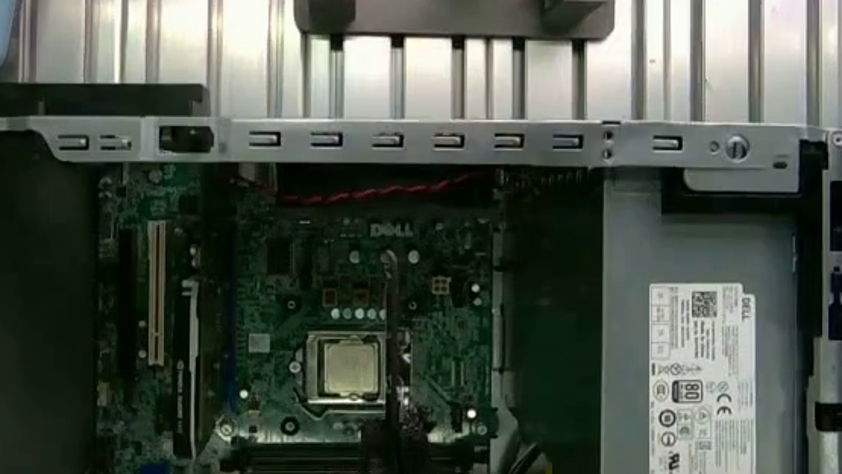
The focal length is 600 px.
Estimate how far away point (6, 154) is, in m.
0.238
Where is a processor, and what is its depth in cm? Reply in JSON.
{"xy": [346, 366], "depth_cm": 36.6}
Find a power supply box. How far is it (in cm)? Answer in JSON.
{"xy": [700, 321], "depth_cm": 23.3}
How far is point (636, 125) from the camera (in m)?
0.220
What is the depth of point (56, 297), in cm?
32.1
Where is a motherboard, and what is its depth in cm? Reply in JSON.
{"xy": [329, 275], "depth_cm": 37.1}
